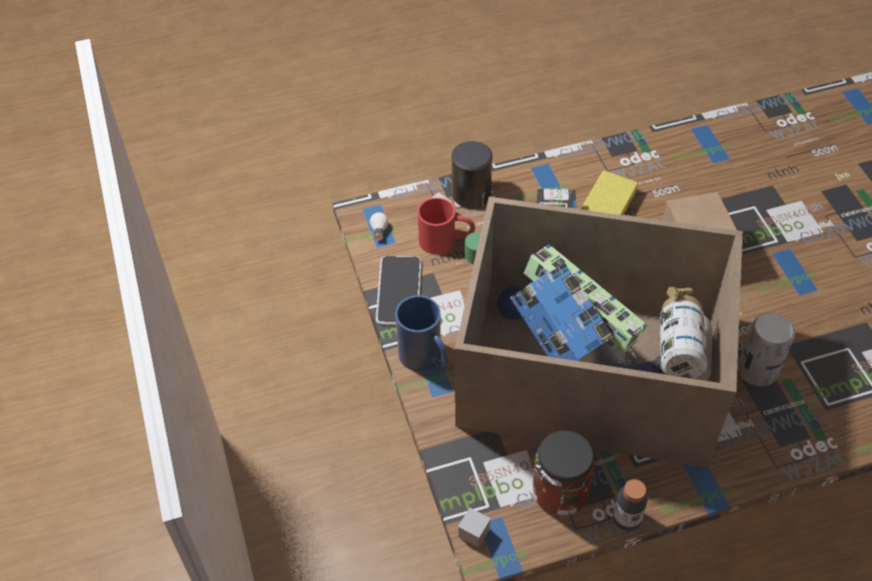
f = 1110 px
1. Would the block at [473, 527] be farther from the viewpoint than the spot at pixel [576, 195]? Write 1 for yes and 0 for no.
0
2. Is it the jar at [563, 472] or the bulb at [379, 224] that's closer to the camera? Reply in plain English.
The jar is closest.
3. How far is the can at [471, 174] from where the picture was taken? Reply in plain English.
1.98 m.
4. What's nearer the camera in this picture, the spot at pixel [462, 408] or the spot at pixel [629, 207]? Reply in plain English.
Closer: the spot at pixel [462, 408]
